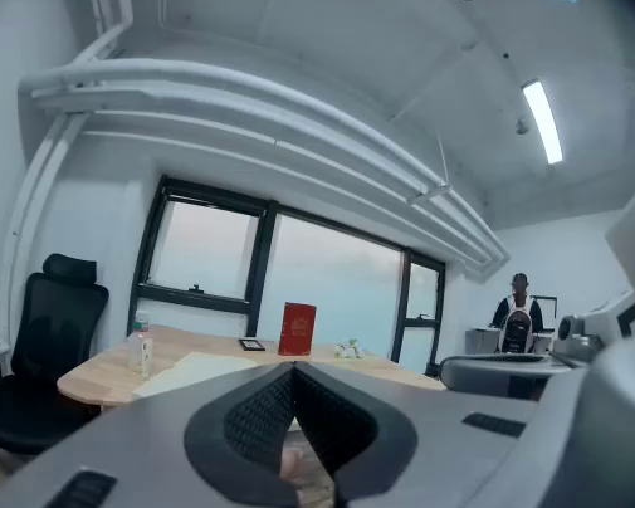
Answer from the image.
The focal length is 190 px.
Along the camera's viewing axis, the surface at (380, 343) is 197 centimeters out.
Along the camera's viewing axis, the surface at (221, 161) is 114 centimeters out.
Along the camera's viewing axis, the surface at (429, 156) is 217 centimeters out.
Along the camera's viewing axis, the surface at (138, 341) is 35 centimeters out.
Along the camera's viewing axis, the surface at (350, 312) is 183 centimeters out.
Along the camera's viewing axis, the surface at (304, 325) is 96 centimeters out.
